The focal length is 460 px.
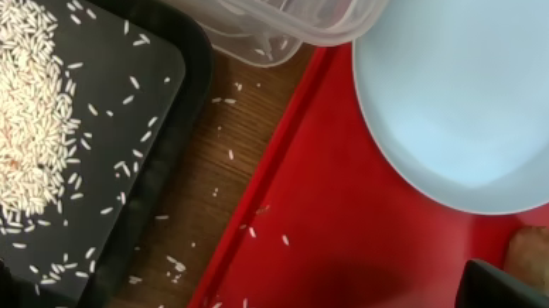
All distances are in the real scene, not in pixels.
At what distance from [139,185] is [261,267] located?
0.273 ft

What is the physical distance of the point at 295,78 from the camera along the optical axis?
0.843 ft

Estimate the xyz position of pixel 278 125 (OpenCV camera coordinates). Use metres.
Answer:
(0.001, -0.016, 0.259)

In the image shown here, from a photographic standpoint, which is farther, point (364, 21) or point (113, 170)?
point (113, 170)

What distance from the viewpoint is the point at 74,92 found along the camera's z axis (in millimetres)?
226

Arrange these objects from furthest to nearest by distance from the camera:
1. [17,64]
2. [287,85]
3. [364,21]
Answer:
1. [287,85]
2. [17,64]
3. [364,21]

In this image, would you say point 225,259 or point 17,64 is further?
point 225,259

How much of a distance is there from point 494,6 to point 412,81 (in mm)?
69

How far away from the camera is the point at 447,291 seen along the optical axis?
0.986ft

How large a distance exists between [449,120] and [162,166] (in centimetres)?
17.0

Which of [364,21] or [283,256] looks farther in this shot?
[283,256]

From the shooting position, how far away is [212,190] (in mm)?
255

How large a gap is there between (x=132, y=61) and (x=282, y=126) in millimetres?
87

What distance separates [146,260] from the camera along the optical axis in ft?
0.824

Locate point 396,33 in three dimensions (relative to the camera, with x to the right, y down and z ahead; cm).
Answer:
(6.9, -6.9, 26.3)

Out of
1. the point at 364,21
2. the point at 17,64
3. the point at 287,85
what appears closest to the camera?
the point at 364,21

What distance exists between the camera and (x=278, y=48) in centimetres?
24.6

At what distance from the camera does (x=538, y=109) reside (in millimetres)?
293

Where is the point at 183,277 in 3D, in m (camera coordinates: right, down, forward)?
(-0.051, 0.069, 0.258)

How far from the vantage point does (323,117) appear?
0.861ft

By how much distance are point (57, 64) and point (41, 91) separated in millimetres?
16

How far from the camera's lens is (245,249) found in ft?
0.861

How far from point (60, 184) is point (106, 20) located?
0.289 ft
